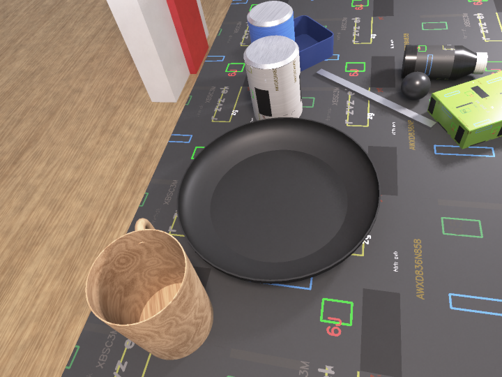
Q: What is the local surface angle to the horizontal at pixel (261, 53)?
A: ~0 deg.
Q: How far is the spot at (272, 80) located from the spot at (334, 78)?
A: ~0.159 m.
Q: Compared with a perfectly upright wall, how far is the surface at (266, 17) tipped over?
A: ~90 deg.
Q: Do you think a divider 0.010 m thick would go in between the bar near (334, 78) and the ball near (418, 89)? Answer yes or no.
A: Yes.
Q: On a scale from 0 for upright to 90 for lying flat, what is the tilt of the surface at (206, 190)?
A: ~71 deg.
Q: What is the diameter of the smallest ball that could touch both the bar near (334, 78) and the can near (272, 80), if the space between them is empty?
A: ~0.068 m.
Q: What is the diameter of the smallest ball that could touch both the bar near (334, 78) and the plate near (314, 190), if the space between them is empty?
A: ~0.103 m.
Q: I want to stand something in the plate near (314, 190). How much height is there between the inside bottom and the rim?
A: ~0.029 m.
